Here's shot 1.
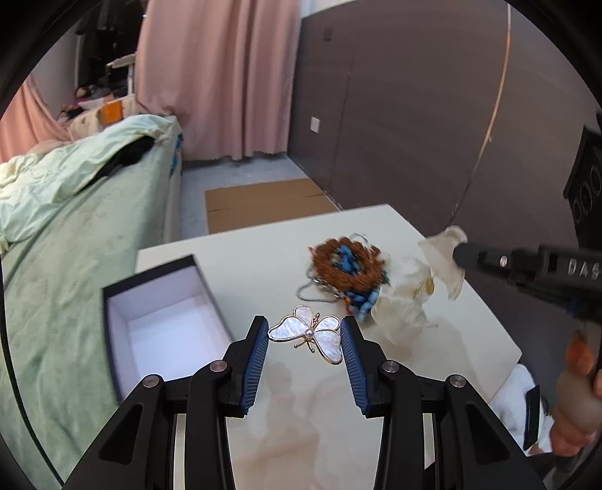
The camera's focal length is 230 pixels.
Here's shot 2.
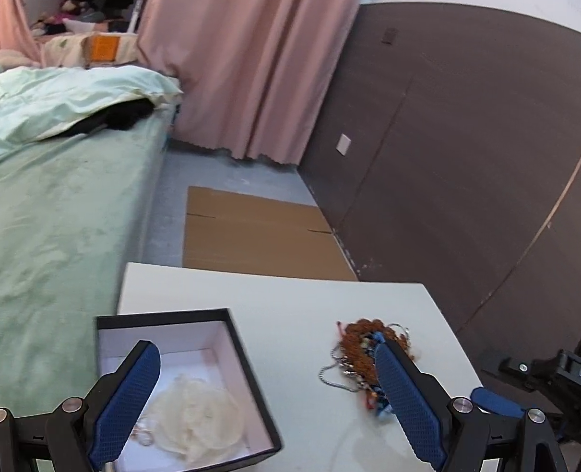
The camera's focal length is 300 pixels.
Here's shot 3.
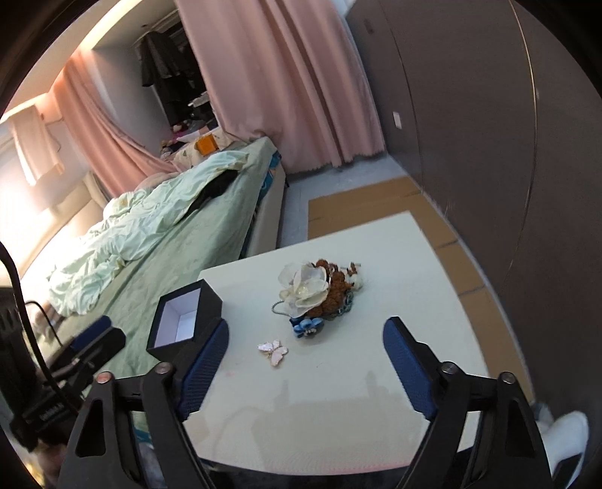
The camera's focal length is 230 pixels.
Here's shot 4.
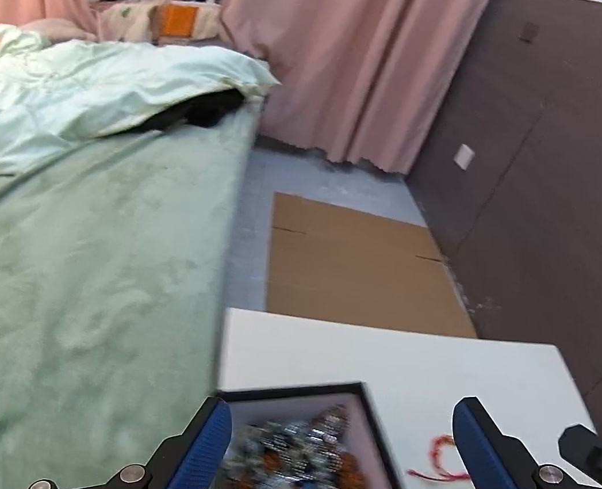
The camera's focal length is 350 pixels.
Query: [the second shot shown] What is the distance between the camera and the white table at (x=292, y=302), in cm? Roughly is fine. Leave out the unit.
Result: 33
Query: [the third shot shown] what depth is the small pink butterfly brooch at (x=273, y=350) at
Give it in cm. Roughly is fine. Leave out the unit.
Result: 28
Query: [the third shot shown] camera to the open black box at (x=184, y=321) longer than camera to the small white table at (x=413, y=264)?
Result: Yes.
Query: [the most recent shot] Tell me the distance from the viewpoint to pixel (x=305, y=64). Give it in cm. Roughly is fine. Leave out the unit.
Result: 139
